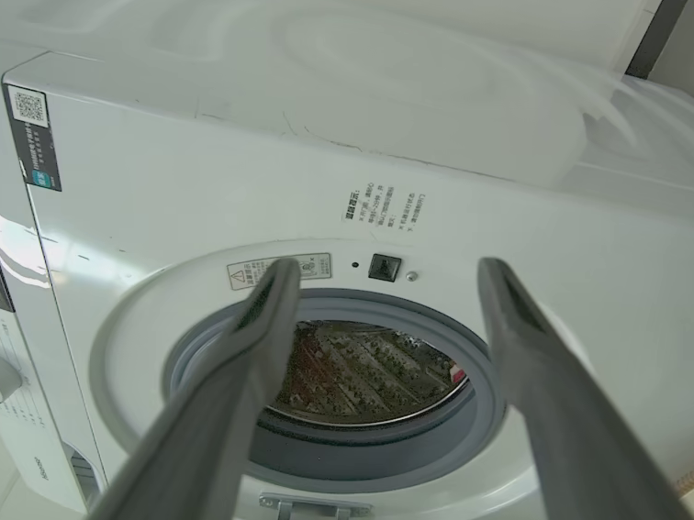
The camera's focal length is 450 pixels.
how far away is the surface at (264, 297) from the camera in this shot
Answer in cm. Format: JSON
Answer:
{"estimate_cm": 10.0}
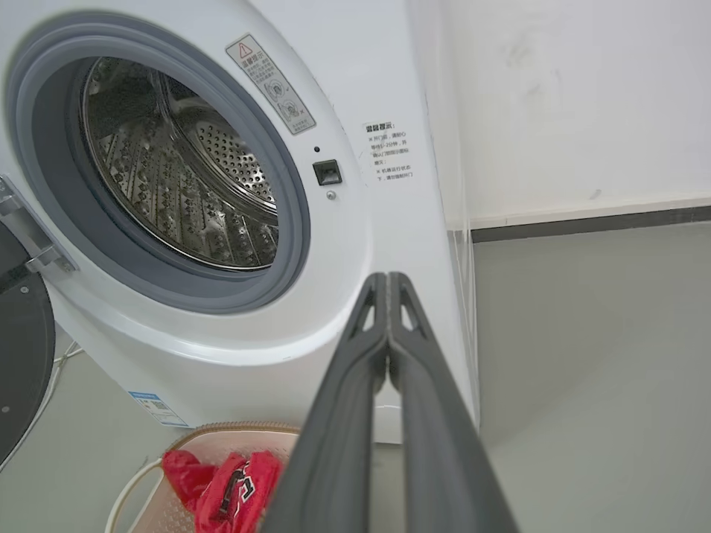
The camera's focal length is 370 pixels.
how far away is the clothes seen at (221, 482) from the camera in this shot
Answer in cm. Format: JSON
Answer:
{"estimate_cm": 48.8}
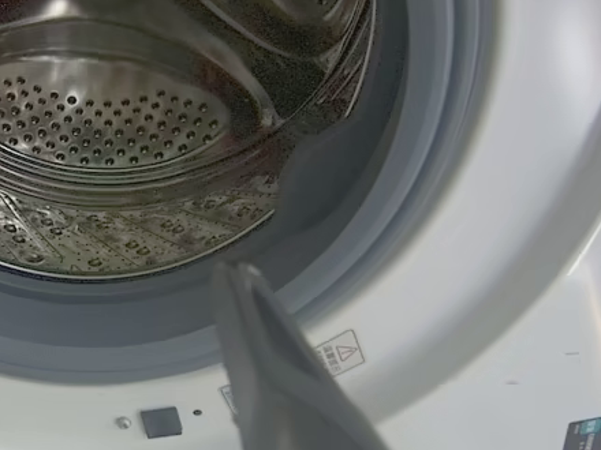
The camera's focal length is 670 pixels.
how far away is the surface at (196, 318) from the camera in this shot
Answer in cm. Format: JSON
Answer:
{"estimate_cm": 38.1}
